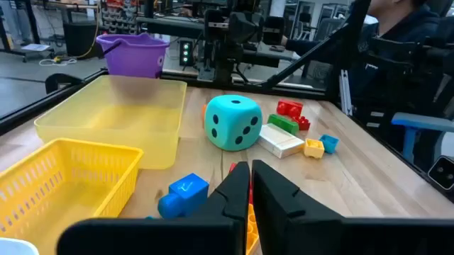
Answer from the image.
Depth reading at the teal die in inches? 14.8 in.
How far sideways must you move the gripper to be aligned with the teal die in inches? Approximately 0.2 in left.
